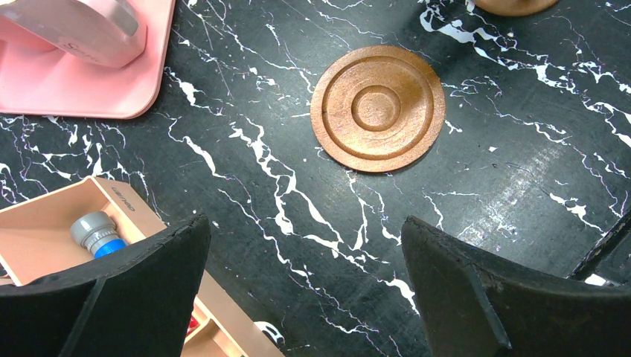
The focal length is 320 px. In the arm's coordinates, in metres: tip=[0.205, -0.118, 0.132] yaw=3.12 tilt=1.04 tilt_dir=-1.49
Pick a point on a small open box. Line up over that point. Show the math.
Small open box: pixel (44, 223)
Going straight down, the gripper lands at: (332, 225)
Offset right in the image: about -0.238 m
Offset up in the image: about 0.001 m
Image right, in the arm's axes = (cos(yaw), sin(yaw)) = (cos(3.12), sin(3.12)) = (-1.000, 0.022)
Image up, in the arm's axes = (-sin(yaw), cos(yaw)) = (-0.022, -1.000)
Move = offset right * image right + offset up * image up = -0.238 * (-1.000, 0.022) + 0.001 * (-0.022, -1.000) = (0.238, -0.006) m
New position = tip + move = (0.205, -0.118) + (0.238, -0.006) = (0.443, -0.124) m
Length of the move = sqrt(0.238^2 + (-0.006)^2) = 0.238 m
Lined up to begin with (within 0.02 m)? 0.238 >= 0.02, so no
